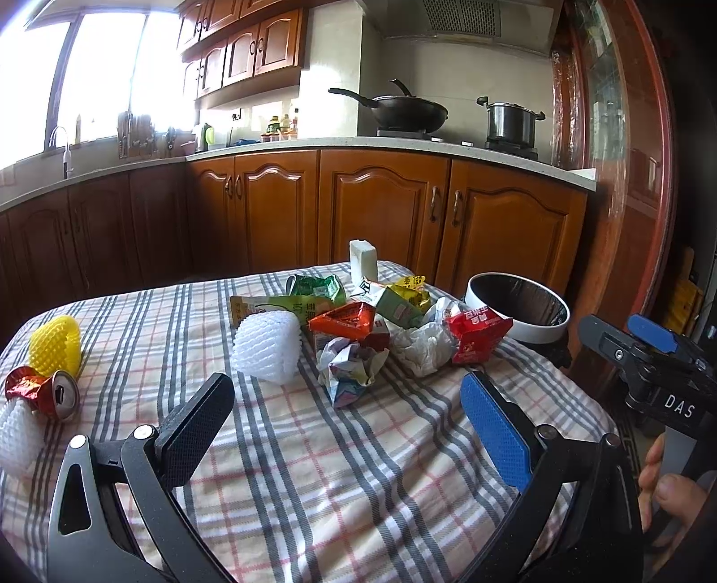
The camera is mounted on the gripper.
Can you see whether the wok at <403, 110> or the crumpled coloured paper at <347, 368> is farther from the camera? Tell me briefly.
Probably the wok.

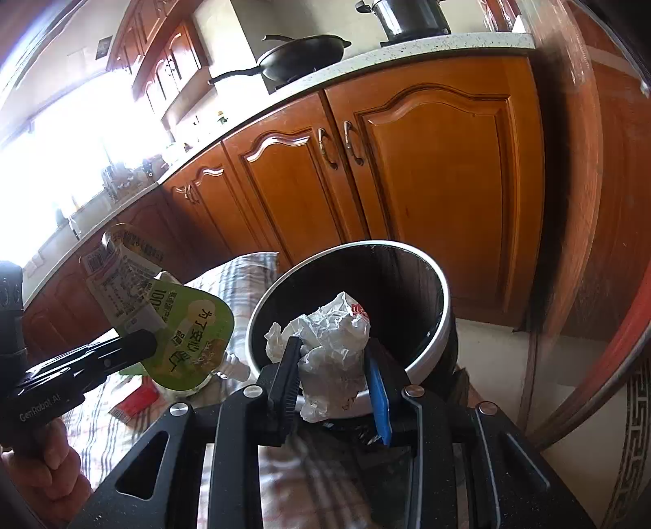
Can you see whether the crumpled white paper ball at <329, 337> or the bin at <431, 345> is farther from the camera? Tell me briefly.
Probably the bin.

